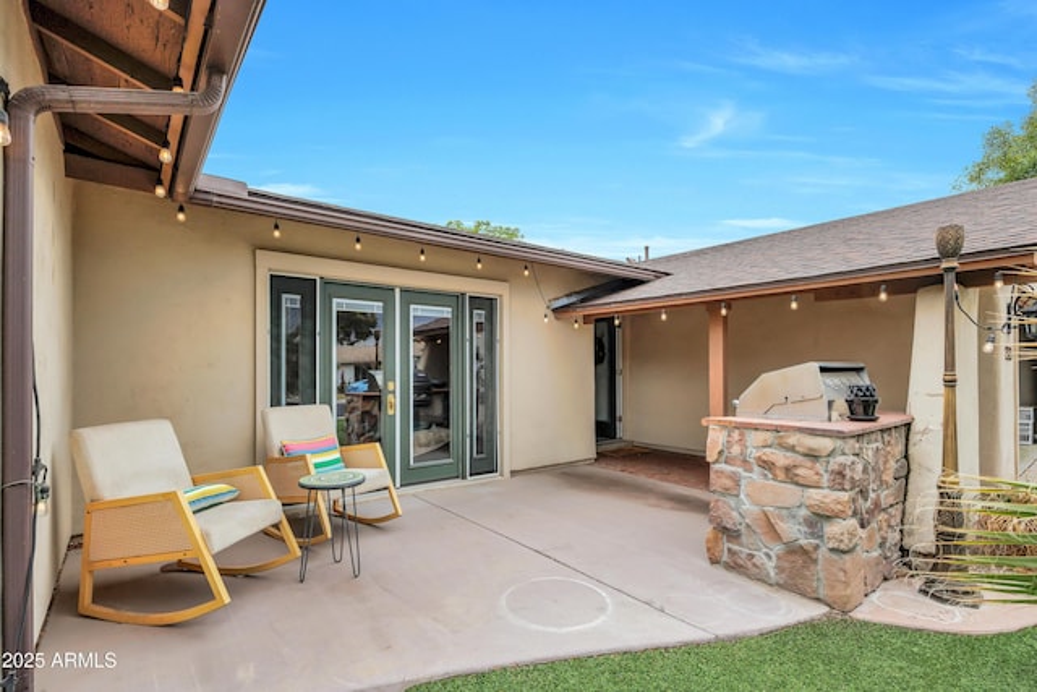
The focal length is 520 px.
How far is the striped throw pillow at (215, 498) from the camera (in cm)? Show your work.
Opposite edges: (188, 505), (237, 488)
True size ≈ 35.8 cm
Size in pixels = √((237 − 188)² + (505 − 488)²) = 52 px
Depth = focal length × true size / size in pixels = 520 × 35.8 / 52 = 358.0 cm
